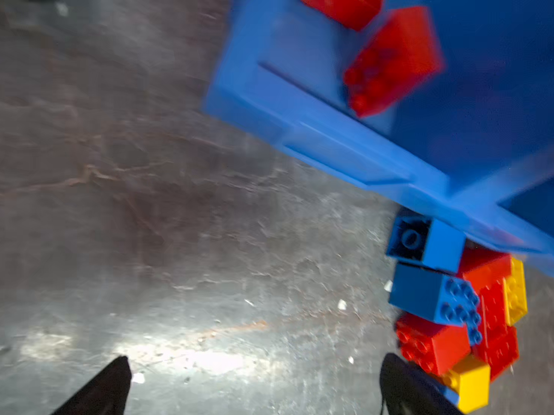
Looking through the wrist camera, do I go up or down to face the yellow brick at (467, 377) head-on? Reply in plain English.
It has to go down to point at the yellow brick at (467, 377).
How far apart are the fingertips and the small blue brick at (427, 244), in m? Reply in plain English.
0.152 m in a straight line.
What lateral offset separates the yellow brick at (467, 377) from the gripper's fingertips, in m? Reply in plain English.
Probably 0.172 m to the right.
